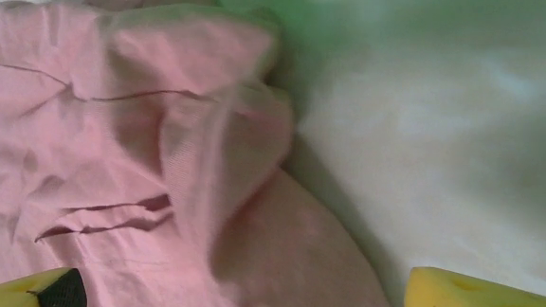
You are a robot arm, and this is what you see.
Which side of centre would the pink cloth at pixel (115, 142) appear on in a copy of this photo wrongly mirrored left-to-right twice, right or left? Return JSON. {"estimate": "left"}
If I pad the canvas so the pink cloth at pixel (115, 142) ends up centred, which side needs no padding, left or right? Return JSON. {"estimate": "right"}
